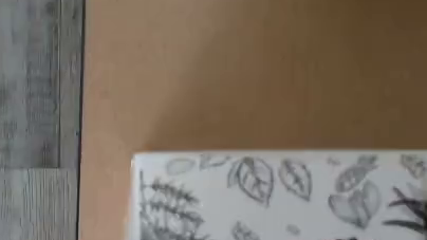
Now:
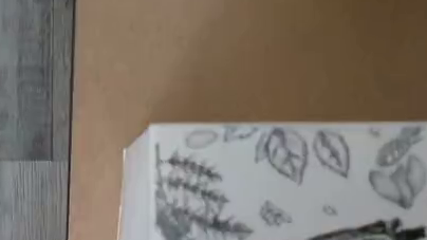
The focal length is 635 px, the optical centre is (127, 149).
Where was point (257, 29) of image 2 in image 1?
[258, 45]
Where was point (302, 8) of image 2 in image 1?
[301, 26]
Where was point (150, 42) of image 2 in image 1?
[156, 58]
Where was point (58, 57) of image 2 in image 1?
[65, 69]
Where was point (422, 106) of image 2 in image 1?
[415, 119]
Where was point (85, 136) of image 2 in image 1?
[93, 148]
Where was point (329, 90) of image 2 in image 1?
[326, 103]
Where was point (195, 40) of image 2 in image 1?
[198, 56]
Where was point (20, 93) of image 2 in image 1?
[29, 103]
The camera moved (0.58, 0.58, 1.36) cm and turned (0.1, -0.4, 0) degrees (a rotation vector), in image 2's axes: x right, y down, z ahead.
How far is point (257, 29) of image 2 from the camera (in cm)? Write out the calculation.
Same point in image 1: (258, 45)
Lens distortion: small
With the camera's turn undone = (258, 45) rotated by (-0.1, 0.4, 0) degrees = (263, 46)
Shift in y = 46 - 29 = 17 px
Pixels from centre = 46 - 149 = -103 px
Depth = (focal length * move down - pixels from centre * move ahead) / shift = (635 * 0.58 - (-103) * 1.36) / 17 = (368.3 - (-140.08)) / 17 = 508.38 / 17 = 29.9 cm
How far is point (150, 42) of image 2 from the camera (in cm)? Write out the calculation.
Same point in image 1: (156, 58)
Lens distortion: small
With the camera's turn undone = (156, 58) rotated by (-0.1, 0.4, 0) degrees = (160, 59)
Shift in y = 59 - 42 = 17 px
Pixels from centre = 59 - 149 = -90 px
Depth = (focal length * move down - pixels from centre * move ahead) / shift = (635 * 0.58 - (-90) * 1.36) / 17 = (368.3 - (-122.4)) / 17 = 490.7 / 17 = 28.9 cm
